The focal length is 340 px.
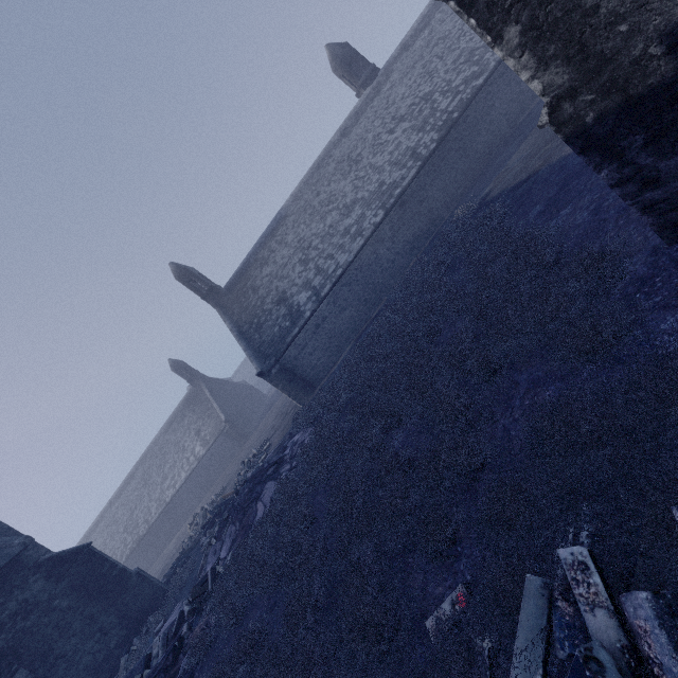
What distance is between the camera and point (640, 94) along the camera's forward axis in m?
3.18

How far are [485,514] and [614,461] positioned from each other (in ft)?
4.57

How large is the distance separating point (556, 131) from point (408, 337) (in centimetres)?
635

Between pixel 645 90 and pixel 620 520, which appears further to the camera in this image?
pixel 645 90

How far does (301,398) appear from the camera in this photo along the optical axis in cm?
1984

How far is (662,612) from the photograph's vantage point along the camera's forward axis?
1875mm

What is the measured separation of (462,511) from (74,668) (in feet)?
59.8

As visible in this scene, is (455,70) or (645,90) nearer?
(645,90)

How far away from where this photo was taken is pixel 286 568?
7172 mm

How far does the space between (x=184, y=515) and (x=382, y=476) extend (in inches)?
1602

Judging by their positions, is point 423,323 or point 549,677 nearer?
point 549,677

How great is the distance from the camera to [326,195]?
2238 centimetres

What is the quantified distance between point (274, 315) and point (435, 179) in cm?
1215

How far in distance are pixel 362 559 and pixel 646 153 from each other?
6038 millimetres

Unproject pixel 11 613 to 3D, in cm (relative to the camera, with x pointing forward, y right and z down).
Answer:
(1334, -1291, 1082)

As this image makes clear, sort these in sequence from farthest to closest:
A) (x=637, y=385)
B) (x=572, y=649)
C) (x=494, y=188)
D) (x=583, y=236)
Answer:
(x=494, y=188), (x=583, y=236), (x=637, y=385), (x=572, y=649)

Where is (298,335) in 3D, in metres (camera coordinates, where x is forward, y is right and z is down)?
(19.72, -2.37, -0.22)

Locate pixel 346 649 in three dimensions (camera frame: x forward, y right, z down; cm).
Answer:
(395, 9, 362)

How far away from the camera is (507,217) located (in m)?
9.30

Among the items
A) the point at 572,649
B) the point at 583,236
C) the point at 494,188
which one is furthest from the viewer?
the point at 494,188

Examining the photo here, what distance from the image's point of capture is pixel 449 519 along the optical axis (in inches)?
168

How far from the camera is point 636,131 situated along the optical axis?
11.2 feet

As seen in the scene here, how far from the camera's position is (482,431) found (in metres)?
4.93
